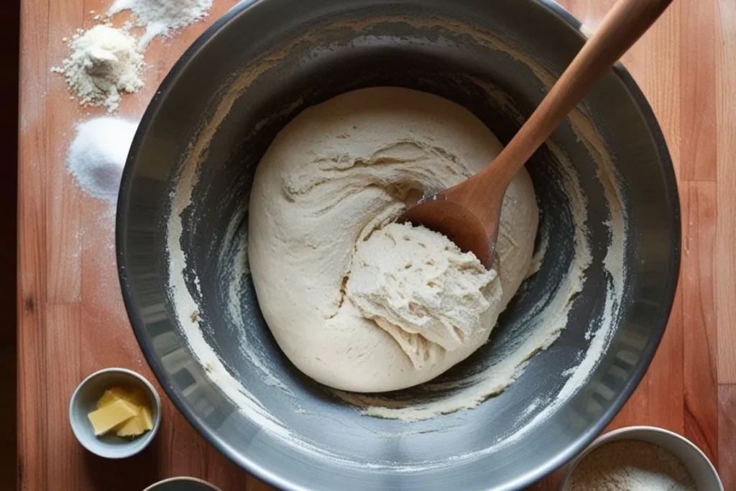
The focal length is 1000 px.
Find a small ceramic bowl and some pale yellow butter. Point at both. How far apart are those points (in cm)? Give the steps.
Small ceramic bowl: at (90, 405), depth ~ 64.6 cm
Pale yellow butter: at (112, 416), depth ~ 63.5 cm
Offset across the image ~ 1.8 cm
Depth offset = 64.6 - 63.5 = 1.1 cm
Straight-line distance = sqrt(offset across the image**2 + depth offset**2) = sqrt(1.8**2 + 1.1**2) = 2.1 cm
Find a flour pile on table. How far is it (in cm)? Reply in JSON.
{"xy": [102, 66], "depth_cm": 64.4}
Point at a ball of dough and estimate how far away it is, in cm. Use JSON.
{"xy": [356, 205], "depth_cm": 66.2}
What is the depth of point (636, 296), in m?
0.60
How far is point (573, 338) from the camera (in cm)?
63.9
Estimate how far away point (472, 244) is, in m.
0.65
